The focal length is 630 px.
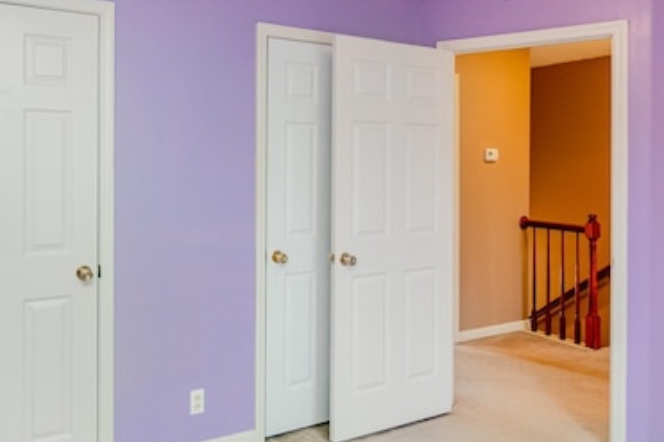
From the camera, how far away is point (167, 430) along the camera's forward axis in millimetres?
2850

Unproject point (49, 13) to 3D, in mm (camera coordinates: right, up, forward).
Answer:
(-1159, 852, 2406)

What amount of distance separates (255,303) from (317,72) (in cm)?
123

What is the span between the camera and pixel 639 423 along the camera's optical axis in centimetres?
320

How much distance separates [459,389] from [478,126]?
2165mm

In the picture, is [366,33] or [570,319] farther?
[570,319]

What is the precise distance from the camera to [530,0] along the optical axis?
334 centimetres

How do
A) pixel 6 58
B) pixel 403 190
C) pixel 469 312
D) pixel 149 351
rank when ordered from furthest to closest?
1. pixel 469 312
2. pixel 403 190
3. pixel 149 351
4. pixel 6 58

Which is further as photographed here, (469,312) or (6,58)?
(469,312)

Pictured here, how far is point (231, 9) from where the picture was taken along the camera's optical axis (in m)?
2.92

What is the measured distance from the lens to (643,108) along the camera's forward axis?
10.2ft

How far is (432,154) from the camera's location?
3462 millimetres

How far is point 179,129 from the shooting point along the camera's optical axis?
2.79 m

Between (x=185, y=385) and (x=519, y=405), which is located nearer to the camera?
(x=185, y=385)

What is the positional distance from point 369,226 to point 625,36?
4.95 ft

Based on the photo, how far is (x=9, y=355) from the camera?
2.42m

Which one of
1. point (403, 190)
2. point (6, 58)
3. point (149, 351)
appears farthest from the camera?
point (403, 190)

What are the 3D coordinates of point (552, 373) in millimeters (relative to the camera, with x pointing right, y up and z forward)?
(1435, -998, 4424)

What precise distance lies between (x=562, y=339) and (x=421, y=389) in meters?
2.22

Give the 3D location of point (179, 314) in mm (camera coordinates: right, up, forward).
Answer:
(-706, -427, 2851)

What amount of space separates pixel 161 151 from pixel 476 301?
3.30 m

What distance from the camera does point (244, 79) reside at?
2.98 meters

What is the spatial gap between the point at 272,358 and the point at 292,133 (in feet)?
3.78
